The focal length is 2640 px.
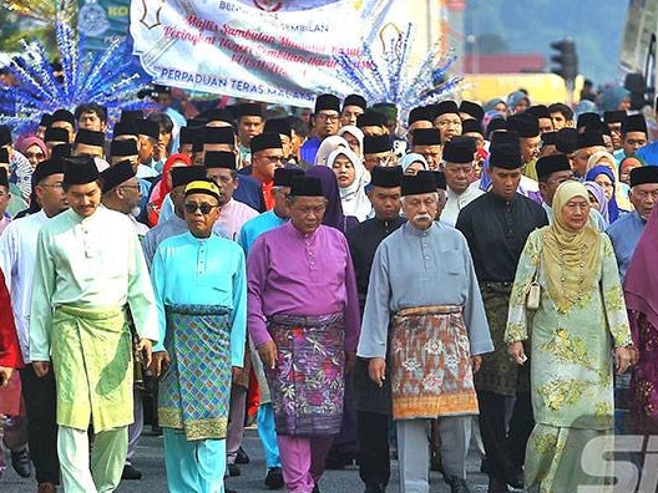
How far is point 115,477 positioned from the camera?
12541 mm

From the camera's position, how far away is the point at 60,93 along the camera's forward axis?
2163 centimetres

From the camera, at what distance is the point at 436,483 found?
13995 mm

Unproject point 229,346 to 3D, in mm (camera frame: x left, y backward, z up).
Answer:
(480, -12790, -486)

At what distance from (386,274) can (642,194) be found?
1.62 metres

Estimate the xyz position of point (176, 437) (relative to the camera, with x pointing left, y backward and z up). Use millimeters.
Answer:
(744, -12858, -932)

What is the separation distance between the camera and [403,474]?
12829mm

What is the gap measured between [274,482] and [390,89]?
804cm

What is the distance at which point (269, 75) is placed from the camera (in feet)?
72.1

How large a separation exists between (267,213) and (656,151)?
4.26 metres

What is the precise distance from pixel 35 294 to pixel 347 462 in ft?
9.69

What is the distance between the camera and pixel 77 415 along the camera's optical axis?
12.3 metres

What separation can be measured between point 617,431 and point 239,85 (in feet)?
29.4

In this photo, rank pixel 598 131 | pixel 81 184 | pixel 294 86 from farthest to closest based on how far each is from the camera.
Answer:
pixel 294 86
pixel 598 131
pixel 81 184

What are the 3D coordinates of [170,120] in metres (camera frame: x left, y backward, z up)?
(1.25, -20.71, 0.99)

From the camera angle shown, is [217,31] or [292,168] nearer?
[292,168]

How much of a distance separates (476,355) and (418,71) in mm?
8601

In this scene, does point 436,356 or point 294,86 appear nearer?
point 436,356

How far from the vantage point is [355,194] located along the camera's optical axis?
1612cm

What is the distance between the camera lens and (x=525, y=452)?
13.6 meters

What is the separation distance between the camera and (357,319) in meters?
13.2

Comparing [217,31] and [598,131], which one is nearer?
[598,131]

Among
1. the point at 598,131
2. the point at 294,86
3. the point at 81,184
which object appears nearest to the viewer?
the point at 81,184
